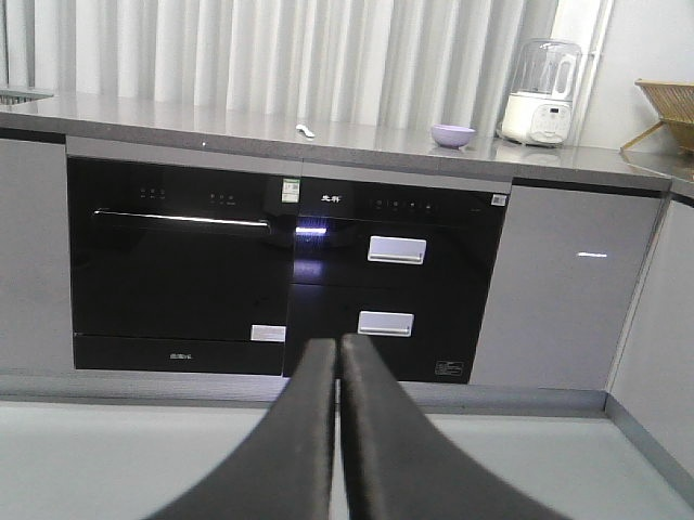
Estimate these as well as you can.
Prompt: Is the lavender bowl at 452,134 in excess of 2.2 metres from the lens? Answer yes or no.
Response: no

